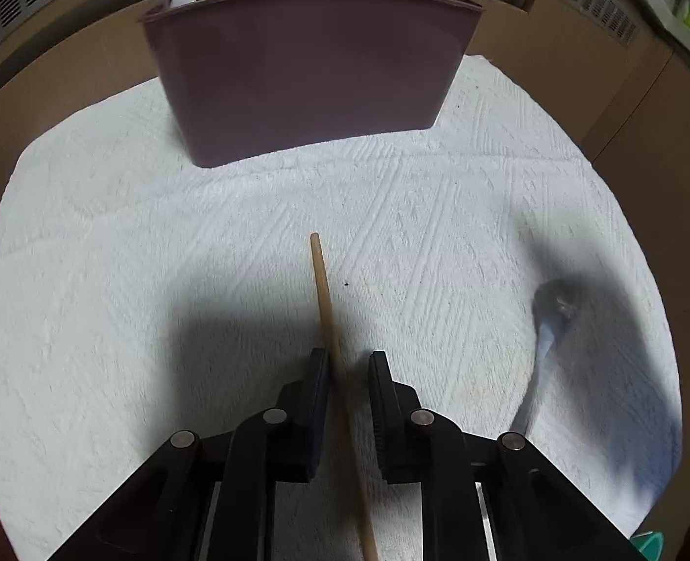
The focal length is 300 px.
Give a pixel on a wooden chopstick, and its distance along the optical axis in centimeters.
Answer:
(322, 287), 13.9 centimeters

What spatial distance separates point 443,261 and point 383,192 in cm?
5.1

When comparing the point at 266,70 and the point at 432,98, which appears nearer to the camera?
the point at 266,70

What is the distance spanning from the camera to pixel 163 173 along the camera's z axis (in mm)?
157

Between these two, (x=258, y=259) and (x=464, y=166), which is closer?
(x=258, y=259)

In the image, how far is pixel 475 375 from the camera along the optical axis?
0.422 feet

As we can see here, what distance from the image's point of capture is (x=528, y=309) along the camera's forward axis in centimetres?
14.6

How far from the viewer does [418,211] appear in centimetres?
16.2

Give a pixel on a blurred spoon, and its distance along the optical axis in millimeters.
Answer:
(549,322), 144 millimeters

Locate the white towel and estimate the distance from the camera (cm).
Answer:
[150,243], 13.8 cm

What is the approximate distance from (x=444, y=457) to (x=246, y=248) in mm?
124

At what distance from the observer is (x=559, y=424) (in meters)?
0.120

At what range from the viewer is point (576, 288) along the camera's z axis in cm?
15.5

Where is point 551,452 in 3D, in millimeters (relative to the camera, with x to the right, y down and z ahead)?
(110, 92, 113)

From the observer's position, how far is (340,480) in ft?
0.345

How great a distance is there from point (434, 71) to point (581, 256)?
161 mm

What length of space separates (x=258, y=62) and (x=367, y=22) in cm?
5.6

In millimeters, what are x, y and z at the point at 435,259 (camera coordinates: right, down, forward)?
(47, -11, 151)

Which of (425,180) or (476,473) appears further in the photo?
(425,180)

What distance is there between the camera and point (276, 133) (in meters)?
0.157

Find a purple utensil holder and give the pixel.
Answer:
(307, 72)
